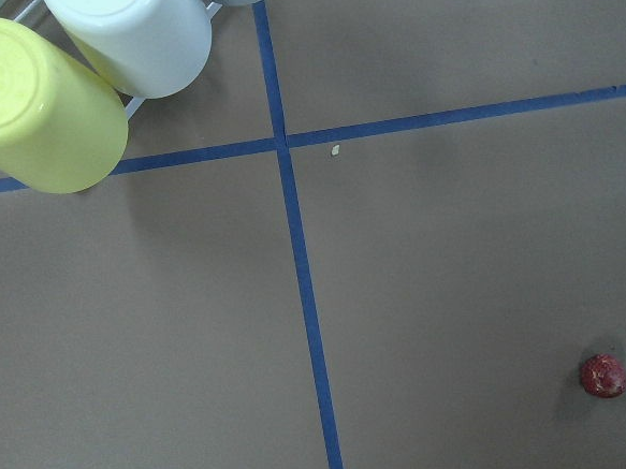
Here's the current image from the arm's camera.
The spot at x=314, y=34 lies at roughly thirty-eight centimetres from the camera.
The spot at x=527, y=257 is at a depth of thirty-eight centimetres.
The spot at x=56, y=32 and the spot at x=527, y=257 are thirty-nine centimetres apart.
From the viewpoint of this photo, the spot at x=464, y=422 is thirty-seven centimetres away.
